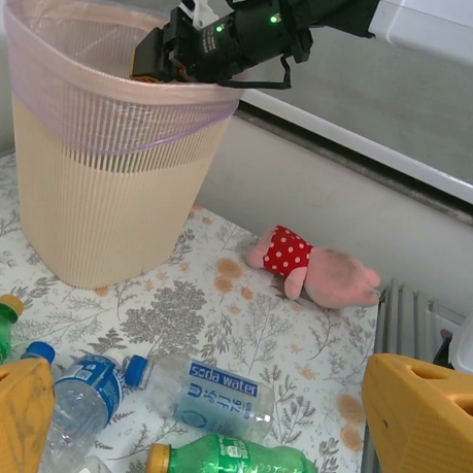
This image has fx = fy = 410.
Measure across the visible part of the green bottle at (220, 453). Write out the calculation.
Physical size ≈ 15.2 cm
Edge pixels: (149, 453), (301, 453)
Size in pixels = 301 - 149 = 152 px
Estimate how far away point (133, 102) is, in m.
0.37
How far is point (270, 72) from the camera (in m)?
0.72
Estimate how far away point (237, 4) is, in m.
0.38
